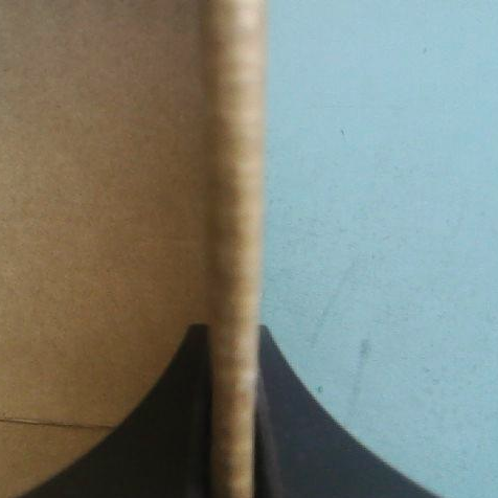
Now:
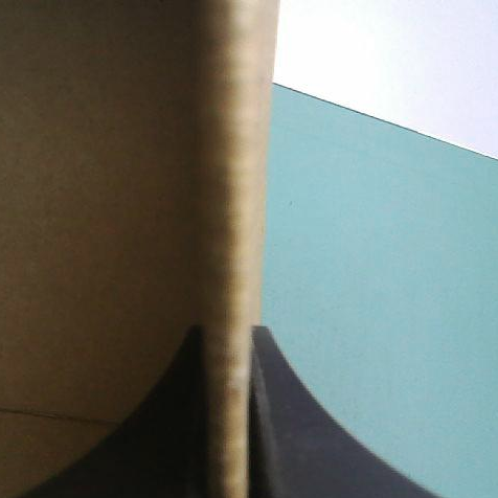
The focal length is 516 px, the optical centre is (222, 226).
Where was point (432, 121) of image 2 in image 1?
out of view
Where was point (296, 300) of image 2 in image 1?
[400, 176]
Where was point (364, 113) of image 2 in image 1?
out of view
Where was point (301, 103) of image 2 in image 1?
out of view
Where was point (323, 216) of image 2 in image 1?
[445, 61]
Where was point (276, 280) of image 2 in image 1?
[374, 152]
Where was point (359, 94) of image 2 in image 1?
out of view
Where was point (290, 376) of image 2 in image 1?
on the gripper
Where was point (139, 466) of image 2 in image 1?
on the gripper
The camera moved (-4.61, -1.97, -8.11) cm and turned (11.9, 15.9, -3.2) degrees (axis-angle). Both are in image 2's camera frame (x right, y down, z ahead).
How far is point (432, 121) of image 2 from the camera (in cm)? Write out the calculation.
In image 1: out of view, so can't triangulate
Estimated depth ≈ 60.3 cm
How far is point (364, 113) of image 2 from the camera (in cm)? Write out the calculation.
In image 1: out of view, so can't triangulate
Estimated depth ≈ 57.9 cm
